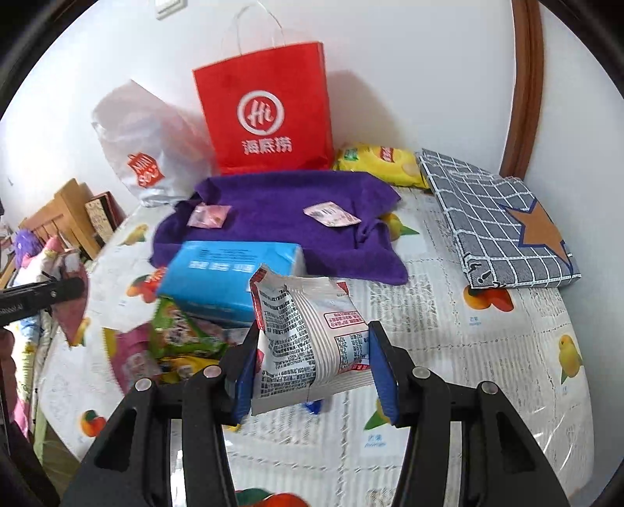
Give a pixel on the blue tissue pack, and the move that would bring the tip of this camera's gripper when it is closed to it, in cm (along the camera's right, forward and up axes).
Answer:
[226, 272], offset (-9.2, 10.0, 2.9)

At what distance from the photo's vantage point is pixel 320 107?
325 millimetres

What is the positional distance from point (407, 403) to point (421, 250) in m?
0.277

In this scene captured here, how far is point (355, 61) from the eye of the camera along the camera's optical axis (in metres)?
0.352

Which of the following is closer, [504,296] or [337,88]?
[504,296]

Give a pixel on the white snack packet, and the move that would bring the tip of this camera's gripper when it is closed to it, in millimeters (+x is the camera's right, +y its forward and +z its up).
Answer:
[308,335], offset (-5, -33, 7)

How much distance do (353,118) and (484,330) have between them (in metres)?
0.467

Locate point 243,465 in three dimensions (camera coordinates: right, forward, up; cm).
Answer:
(-6.5, 15.1, -17.8)

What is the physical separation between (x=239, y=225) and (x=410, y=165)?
1.098 ft

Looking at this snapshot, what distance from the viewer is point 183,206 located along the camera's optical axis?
14.56 inches

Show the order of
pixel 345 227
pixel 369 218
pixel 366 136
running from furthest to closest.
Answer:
1. pixel 366 136
2. pixel 345 227
3. pixel 369 218

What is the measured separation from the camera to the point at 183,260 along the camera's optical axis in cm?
24.7

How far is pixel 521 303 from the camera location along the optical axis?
23.1cm

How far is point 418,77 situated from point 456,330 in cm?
48.6

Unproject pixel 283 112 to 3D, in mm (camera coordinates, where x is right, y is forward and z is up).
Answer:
(-56, 339, 254)

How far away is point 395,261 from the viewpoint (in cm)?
27.7

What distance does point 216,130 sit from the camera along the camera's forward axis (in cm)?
37.3

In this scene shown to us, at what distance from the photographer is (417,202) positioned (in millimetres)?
384

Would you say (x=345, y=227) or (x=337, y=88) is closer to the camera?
(x=345, y=227)
